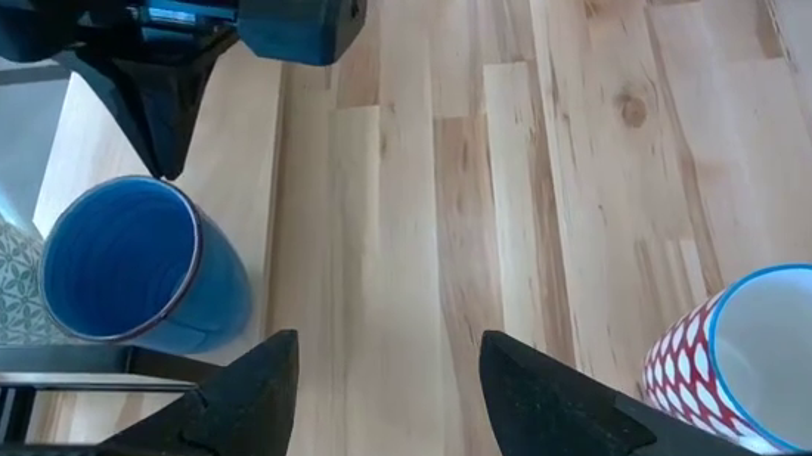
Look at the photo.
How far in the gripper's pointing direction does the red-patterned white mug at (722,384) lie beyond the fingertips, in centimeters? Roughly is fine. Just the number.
8
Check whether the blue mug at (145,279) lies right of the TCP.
no
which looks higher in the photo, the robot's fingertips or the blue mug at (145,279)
the blue mug at (145,279)
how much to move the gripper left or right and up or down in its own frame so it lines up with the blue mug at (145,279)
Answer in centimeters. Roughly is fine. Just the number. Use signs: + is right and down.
[-14, 5]
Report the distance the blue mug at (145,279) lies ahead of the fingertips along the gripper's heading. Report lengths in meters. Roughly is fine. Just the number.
0.17
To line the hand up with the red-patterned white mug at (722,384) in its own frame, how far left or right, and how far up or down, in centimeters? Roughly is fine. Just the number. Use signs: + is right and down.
[15, 6]
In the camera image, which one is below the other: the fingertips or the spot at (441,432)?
the spot at (441,432)
